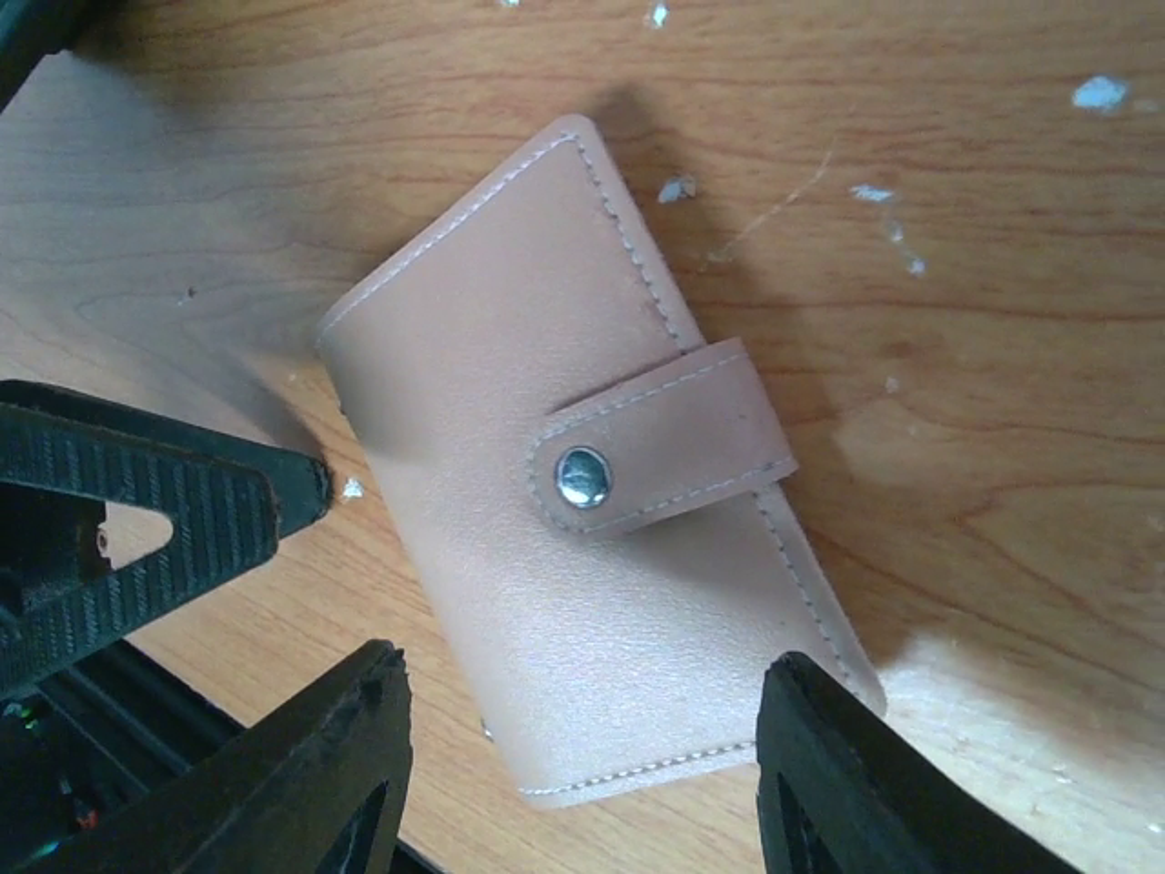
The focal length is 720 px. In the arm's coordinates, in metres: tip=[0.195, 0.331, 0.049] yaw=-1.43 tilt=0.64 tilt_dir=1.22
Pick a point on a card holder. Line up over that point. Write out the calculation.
Card holder: pixel (579, 463)
Spot straight below the gripper: (672, 612)
Offset right in the image: about -0.015 m
Offset up in the image: about 0.023 m
Image right, in the arm's axes = (cos(yaw), sin(yaw)) = (cos(-1.43), sin(-1.43)) = (0.140, -0.990)
Image up, in the arm's axes = (-sin(yaw), cos(yaw)) = (0.990, 0.140)
Move = offset right * image right + offset up * image up = -0.015 * (0.140, -0.990) + 0.023 * (0.990, 0.140) = (0.021, 0.018) m
Target = tip + move = (0.195, 0.331) + (0.021, 0.018) = (0.216, 0.349) m
Length of the move = sqrt(0.021^2 + 0.018^2) = 0.028 m
Lined up to begin with (within 0.02 m)? 0.028 >= 0.02, so no
